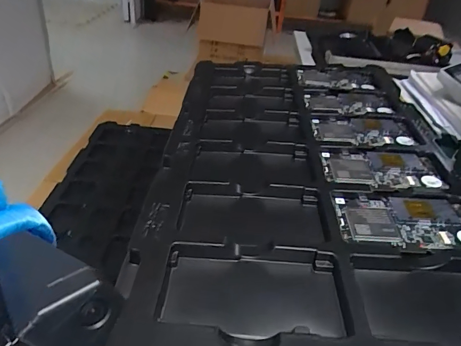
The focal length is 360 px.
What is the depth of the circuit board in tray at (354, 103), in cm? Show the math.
Edge pixels: (306, 104), (389, 104)
Real span ~ 12.4 cm
Apparent span = 389 - 306 = 83 px
Depth = focal length * real span / apparent span = 360 * 12.4 / 83 = 53.8 cm
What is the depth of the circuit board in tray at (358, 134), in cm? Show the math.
Edge pixels: (314, 132), (411, 134)
Real span ~ 12.6 cm
Apparent span = sqrt((411 - 314)**2 + (134 - 132)**2) = 97 px
Depth = focal length * real span / apparent span = 360 * 12.6 / 97 = 46.8 cm
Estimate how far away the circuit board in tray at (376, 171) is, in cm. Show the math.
Edge pixels: (324, 173), (439, 175)
Real span ~ 12.8 cm
Apparent span = sqrt((439 - 324)**2 + (175 - 173)**2) = 115 px
Depth = focal length * real span / apparent span = 360 * 12.8 / 115 = 40.1 cm
